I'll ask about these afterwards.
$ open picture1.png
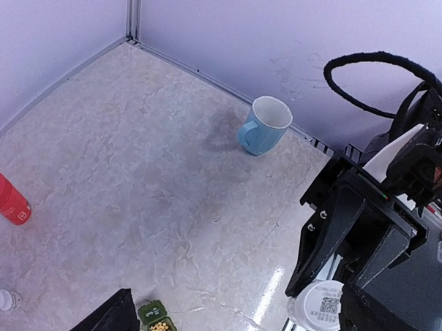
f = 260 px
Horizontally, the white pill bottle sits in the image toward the right.
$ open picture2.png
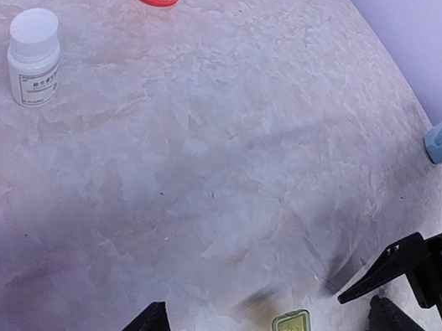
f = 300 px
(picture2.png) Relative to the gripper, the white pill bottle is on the left.
